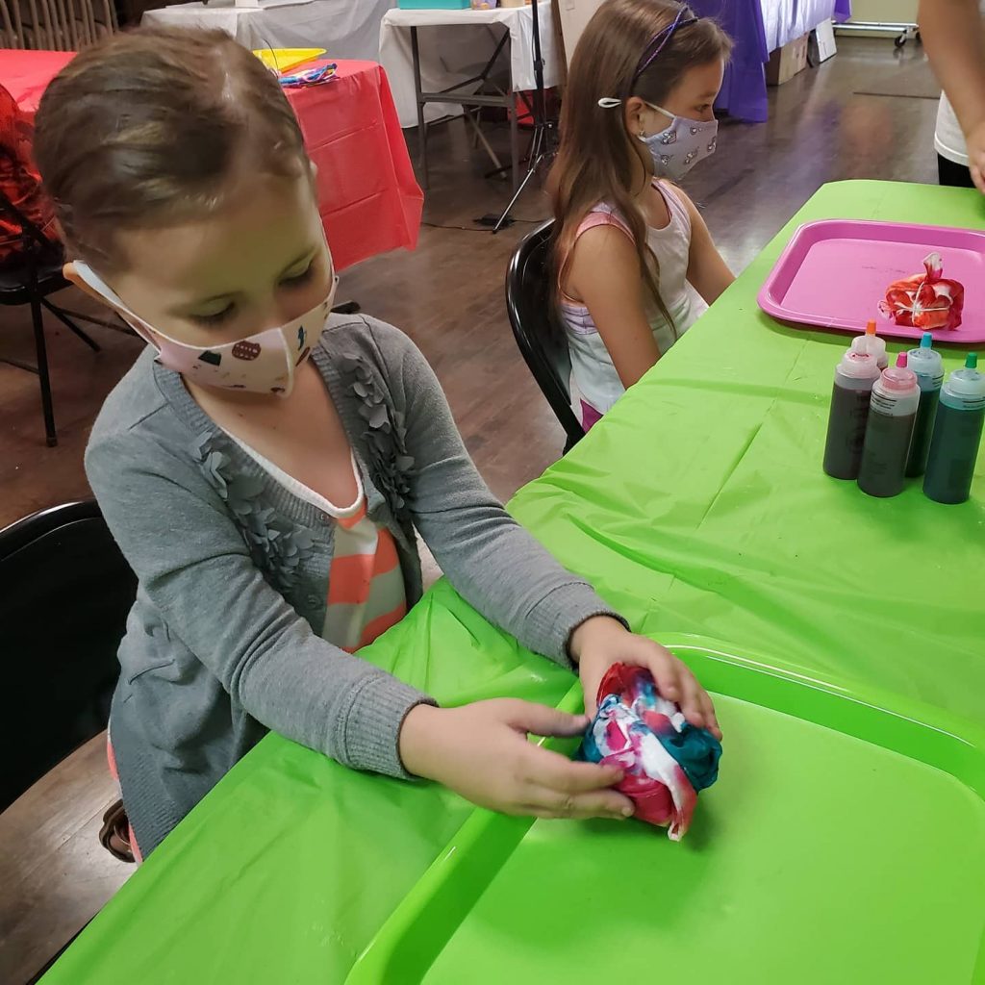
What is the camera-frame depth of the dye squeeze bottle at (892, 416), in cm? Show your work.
Edges: (903, 351), (878, 497)
Real size across the view ≈ 14.2 cm
Size in the image = √((903 - 878)² + (497 - 351)²) = 148 px
Focal length ≈ 890 px
Depth = focal length · real size / size in the image = 890 · 14.2 / 148 = 85.4 cm
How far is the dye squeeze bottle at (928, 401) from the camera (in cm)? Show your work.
Edges: (923, 333), (921, 476)
Real size across the view ≈ 14.1 cm
Size in the image = √((923 - 921)² + (476 - 333)²) = 143 px
Depth = focal length · real size / size in the image = 890 · 14.1 / 143 = 87.8 cm
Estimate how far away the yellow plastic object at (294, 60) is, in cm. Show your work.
Edges: (253, 53), (325, 51)
Real size across the view ≈ 22.8 cm
Size in the image = √((325 - 253)² + (53 - 51)²) = 72 px
Depth = focal length · real size / size in the image = 890 · 22.8 / 72 = 281.8 cm
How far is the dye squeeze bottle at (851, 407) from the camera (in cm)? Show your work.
Edges: (861, 351), (833, 478)
Real size across the view ≈ 13.0 cm
Size in the image = √((861 - 833)² + (478 - 351)²) = 130 px
Depth = focal length · real size / size in the image = 890 · 13.0 / 130 = 89.0 cm
